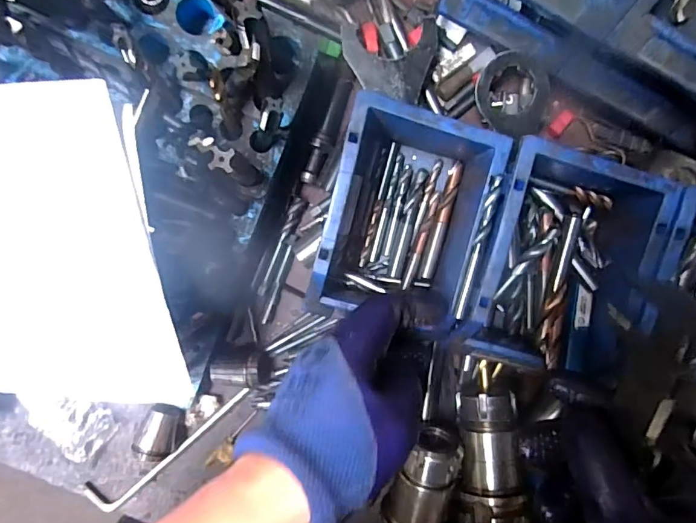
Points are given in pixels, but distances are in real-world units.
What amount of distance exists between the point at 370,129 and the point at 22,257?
26.6cm

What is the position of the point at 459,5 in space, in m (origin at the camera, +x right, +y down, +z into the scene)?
(0.084, -0.191, 0.357)

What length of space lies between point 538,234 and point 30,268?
36.4cm

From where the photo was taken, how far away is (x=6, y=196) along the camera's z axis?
328mm

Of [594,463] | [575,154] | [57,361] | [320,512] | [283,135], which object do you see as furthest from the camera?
[57,361]

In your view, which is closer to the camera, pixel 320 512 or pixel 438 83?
pixel 320 512

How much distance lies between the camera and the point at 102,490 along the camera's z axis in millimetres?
408

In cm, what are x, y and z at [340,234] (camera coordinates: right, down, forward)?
(-0.5, -1.9, 35.8)

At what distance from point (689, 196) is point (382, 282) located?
0.212m

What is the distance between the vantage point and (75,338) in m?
0.388

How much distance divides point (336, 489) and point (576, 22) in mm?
315

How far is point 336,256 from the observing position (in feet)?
1.183

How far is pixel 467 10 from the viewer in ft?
1.173

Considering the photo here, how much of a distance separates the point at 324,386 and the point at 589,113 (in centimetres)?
33.4

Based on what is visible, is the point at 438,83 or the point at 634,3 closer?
the point at 634,3

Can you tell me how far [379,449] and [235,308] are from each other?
20.9 centimetres

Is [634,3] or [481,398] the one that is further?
[481,398]

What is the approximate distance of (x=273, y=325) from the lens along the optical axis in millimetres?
407

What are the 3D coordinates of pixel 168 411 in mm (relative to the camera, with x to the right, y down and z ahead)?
(-147, 124, 394)

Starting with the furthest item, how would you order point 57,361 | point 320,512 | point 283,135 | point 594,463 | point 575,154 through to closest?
point 57,361
point 283,135
point 575,154
point 594,463
point 320,512

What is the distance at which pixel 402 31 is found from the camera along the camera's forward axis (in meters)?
0.384

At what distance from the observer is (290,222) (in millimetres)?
395

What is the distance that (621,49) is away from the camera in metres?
0.307
